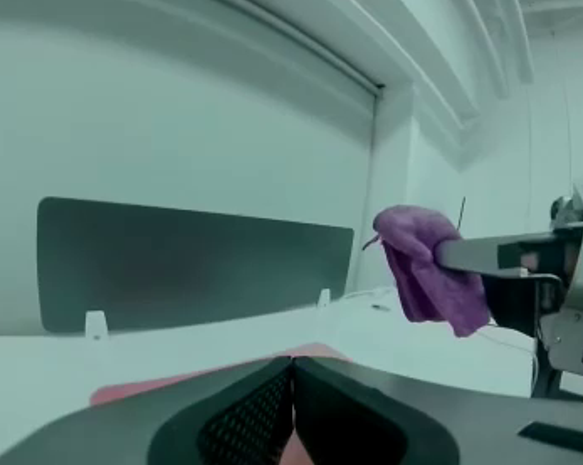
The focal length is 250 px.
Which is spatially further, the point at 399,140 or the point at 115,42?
the point at 399,140

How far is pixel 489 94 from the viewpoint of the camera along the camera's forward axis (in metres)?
1.617

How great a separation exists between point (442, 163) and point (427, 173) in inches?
11.17

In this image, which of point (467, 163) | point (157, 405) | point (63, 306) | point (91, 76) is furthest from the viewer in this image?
point (467, 163)

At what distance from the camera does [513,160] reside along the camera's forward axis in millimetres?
1523

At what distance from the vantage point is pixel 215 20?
2.205ft

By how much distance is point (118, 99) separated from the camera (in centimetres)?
55.1

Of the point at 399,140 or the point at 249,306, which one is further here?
the point at 399,140

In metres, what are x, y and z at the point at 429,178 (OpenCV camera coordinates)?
(0.808, -0.317, 1.373)

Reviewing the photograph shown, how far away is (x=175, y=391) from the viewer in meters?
0.073

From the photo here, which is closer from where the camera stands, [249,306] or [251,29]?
[249,306]

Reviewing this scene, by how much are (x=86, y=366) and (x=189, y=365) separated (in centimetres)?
16.5

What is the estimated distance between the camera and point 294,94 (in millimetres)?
916

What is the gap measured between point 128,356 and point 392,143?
131.8 cm

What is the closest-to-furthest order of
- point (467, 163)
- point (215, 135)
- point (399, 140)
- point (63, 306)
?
point (63, 306)
point (215, 135)
point (399, 140)
point (467, 163)

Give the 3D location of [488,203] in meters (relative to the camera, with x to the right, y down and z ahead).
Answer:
(1.505, -0.222, 1.665)

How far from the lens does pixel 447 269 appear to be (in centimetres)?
20.6

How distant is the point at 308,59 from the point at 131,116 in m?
0.730

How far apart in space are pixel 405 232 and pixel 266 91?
2.682ft

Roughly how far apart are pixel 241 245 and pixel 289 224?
0.467 feet

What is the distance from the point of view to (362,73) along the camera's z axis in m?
1.124

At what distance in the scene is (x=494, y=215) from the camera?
1.625m

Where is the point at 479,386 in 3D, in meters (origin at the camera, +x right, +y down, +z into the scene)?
(0.360, 0.295, 0.376)
